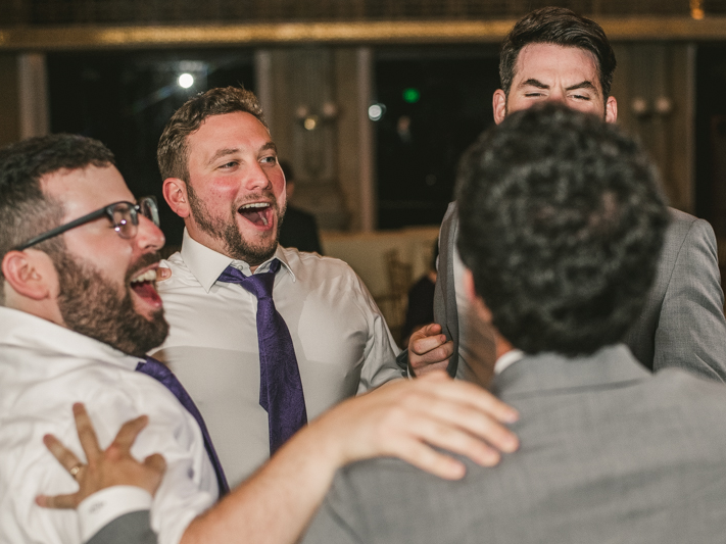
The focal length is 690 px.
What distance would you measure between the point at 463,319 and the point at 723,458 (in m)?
0.92

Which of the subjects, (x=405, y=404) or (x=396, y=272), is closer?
(x=405, y=404)

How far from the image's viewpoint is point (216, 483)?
4.01ft

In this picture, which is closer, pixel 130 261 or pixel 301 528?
pixel 301 528

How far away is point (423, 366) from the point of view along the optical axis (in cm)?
159

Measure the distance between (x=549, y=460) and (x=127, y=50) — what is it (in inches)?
400

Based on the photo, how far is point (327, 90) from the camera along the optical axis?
9857mm

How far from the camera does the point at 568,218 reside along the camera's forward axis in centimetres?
78

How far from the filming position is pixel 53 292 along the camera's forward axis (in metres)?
1.18

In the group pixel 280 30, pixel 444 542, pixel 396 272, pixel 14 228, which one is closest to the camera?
pixel 444 542

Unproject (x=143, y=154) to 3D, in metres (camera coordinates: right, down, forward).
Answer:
(-3.35, -1.79, 10.46)

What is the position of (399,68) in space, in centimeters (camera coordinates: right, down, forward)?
(56, -311, 1060)

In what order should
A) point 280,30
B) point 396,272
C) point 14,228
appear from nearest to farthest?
1. point 14,228
2. point 396,272
3. point 280,30

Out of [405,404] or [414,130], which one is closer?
[405,404]

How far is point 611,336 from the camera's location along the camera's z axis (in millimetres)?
866

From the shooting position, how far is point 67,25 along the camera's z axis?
31.3 feet

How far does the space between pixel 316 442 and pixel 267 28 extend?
918 cm

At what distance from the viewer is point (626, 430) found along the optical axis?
82cm

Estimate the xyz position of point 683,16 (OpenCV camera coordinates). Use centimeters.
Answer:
(454, -362, 990)

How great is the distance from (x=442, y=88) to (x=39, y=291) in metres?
10.1

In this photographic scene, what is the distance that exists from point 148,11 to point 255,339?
922 cm

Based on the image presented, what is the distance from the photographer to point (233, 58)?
1021 cm

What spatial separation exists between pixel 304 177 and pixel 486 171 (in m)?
9.30
